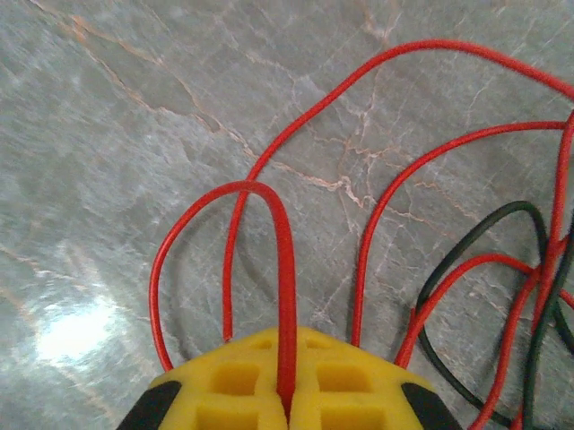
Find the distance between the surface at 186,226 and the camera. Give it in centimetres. 13.7
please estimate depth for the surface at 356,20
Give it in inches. 5.8
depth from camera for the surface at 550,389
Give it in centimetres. 14.1
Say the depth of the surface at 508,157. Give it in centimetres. 14.7
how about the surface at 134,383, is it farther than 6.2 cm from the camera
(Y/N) Y
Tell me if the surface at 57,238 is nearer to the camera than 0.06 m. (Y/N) N
